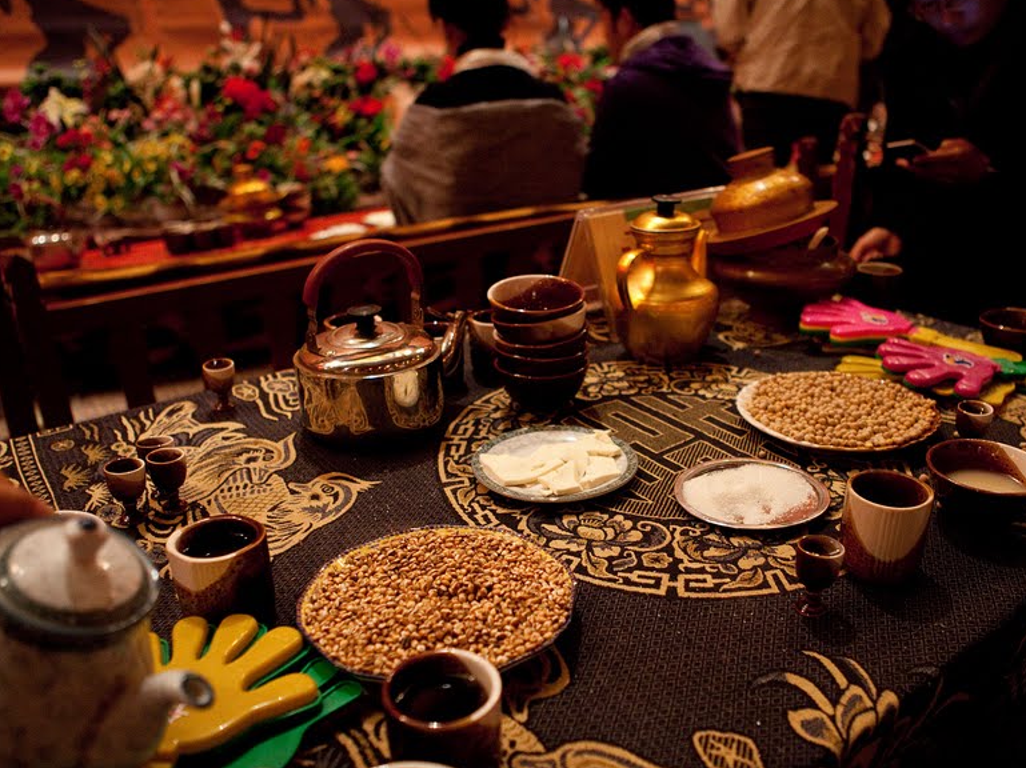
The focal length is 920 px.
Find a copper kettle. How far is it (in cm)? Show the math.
Pixel: (371, 352)
Edges: (363, 240), (378, 435)
Size in the image = √((378 − 363)² + (435 − 240)²) = 196 px
Physical size ≈ 19.3 cm
Depth = focal length × physical size / size in the image = 920 × 19.3 / 196 = 90.6 cm
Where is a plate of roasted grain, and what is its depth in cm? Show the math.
Pixel: (436, 600)
Edges: (298, 611), (573, 587)
Size in the image = √((573 − 298)² + (611 − 587)²) = 276 px
Physical size ≈ 20.2 cm
Depth = focal length × physical size / size in the image = 920 × 20.2 / 276 = 67.3 cm
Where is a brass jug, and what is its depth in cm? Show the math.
Pixel: (665, 287)
Edges: (665, 363), (666, 198)
Size in the image = √((666 − 665)² + (363 − 198)²) = 165 px
Physical size ≈ 19.7 cm
Depth = focal length × physical size / size in the image = 920 × 19.7 / 165 = 109.8 cm
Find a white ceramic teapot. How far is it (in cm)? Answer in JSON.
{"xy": [54, 658], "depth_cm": 45.3}
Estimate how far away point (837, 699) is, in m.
0.60
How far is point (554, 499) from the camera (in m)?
0.83
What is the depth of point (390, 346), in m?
0.89
